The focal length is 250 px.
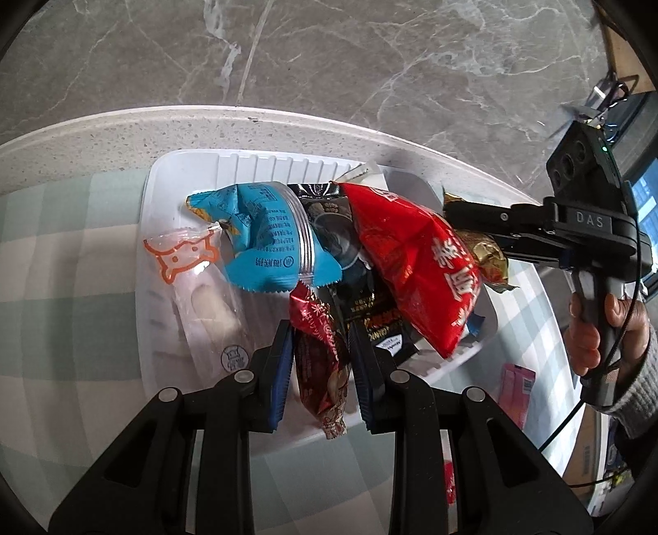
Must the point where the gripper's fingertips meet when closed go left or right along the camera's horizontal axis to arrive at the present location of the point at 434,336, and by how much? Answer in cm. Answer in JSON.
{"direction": "right", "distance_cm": 5.4}

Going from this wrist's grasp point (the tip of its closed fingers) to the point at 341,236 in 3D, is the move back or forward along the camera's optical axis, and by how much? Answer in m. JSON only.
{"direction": "forward", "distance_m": 0.029}

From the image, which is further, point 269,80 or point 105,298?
point 269,80

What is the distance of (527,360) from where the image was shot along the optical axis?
242 millimetres

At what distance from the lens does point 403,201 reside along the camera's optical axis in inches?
5.09

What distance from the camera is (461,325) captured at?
0.351 feet

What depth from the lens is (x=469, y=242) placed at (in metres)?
0.143

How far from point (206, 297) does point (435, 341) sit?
0.117 metres

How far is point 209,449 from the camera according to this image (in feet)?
0.157

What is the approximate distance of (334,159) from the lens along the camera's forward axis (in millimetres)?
215

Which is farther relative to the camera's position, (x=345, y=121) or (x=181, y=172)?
(x=345, y=121)

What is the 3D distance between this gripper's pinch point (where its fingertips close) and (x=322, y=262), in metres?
0.038

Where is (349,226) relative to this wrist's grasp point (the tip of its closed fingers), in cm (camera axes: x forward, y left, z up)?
(3.1, -1.8, 5.9)

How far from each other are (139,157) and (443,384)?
0.306 m

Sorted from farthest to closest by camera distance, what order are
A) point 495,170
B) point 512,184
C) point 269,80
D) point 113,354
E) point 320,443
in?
point 512,184 > point 495,170 > point 269,80 > point 320,443 > point 113,354

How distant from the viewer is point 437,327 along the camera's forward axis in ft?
0.359

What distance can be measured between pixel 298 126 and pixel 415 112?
12.4 cm

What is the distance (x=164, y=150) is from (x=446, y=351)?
225mm

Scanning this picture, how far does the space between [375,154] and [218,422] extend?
25.0cm

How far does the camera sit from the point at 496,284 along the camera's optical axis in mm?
142

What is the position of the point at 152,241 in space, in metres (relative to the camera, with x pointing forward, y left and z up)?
(0.117, 0.092, 0.013)

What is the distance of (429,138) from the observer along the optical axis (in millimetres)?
251

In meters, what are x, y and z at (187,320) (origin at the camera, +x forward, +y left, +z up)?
(0.116, 0.069, -0.029)

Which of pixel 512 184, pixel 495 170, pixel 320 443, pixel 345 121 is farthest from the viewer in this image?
pixel 512 184

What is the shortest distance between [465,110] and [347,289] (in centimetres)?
25.0

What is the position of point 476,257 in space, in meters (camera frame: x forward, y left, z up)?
(0.141, -0.099, 0.005)

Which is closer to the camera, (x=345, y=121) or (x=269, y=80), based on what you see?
(x=269, y=80)
